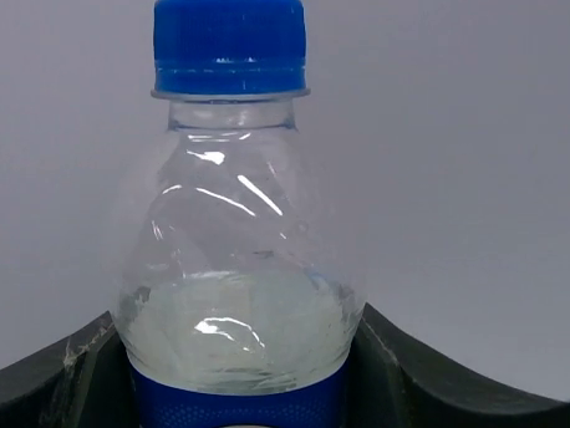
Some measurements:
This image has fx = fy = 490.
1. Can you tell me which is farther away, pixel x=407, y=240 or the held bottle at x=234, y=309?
pixel x=407, y=240
